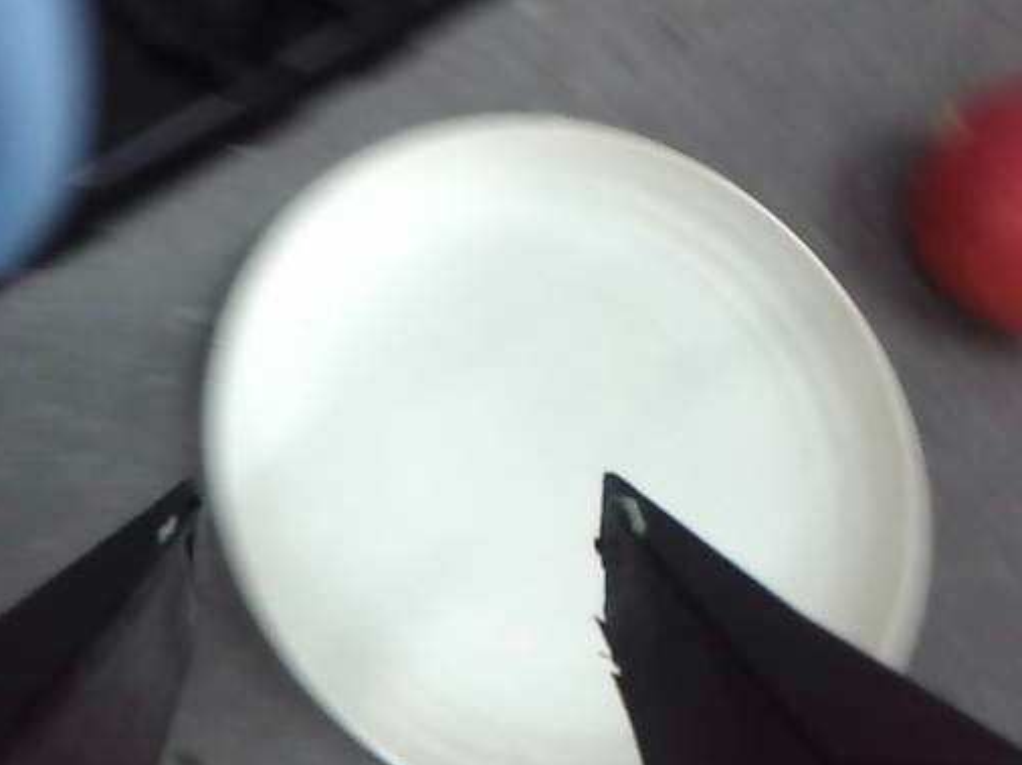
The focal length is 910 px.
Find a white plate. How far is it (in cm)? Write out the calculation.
Pixel: (507, 307)
Opposite edges: (233, 564), (861, 318)
Size in pixels = sqrt((861 - 233)^2 + (564 - 318)^2) = 674 px
Actual size ≈ 20.8 cm
Depth = focal length * actual size / size in pixels = 910 * 20.8 / 674 = 28.1 cm
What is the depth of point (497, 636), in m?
0.266
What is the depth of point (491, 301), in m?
0.308
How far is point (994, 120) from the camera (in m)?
0.297
